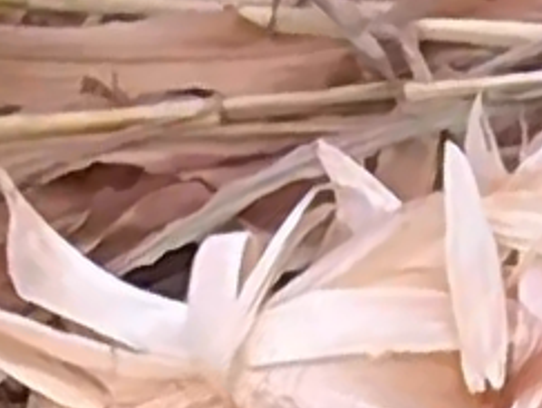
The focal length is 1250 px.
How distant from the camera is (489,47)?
1150 millimetres

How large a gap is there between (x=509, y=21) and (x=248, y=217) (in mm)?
336

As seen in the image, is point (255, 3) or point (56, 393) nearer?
point (56, 393)

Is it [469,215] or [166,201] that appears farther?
[166,201]

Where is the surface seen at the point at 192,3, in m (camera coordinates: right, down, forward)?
(-0.078, -0.201, 1.244)

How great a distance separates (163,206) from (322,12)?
26.2cm

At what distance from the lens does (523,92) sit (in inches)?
39.47

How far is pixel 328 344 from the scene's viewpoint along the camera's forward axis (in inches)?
33.21

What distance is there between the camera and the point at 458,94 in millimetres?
1023

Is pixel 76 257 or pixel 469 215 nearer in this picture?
pixel 469 215

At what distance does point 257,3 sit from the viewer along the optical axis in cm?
123.4

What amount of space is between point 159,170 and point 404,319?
32.5 centimetres

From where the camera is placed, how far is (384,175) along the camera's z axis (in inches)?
39.41

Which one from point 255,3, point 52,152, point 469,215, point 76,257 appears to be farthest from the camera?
point 255,3

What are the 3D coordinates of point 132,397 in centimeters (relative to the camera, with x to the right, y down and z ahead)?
(-9.3, 13.2, 86.3)

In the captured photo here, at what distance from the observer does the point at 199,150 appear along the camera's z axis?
1089 mm

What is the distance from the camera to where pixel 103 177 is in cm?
109.8

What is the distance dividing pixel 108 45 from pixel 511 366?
577 millimetres

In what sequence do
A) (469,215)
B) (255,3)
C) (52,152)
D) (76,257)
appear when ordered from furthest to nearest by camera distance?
(255,3) > (52,152) > (76,257) > (469,215)

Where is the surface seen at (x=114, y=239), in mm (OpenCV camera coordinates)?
(-124, 28, 1008)

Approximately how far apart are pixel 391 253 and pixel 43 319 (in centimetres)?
26.0

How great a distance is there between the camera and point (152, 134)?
43.40 inches

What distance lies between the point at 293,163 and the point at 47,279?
0.700ft
